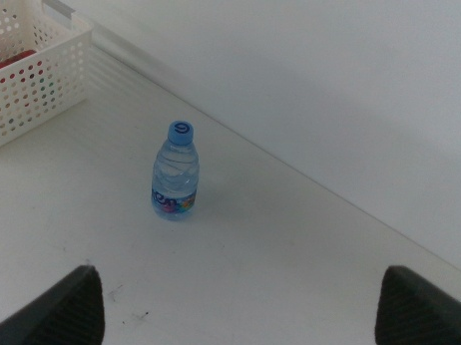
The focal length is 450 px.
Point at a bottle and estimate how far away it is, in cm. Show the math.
Position in the image: (175, 169)
Edges: (154, 168), (198, 172)
Size in the image = √((198 − 154)² + (172 − 168)²) = 44 px
Real size ≈ 5.8 cm
Distance from the camera = focal length × real size / size in the image = 450 × 5.8 / 44 = 59.3 cm
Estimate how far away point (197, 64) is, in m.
0.783
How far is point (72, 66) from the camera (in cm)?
72.0
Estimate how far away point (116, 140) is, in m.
0.764
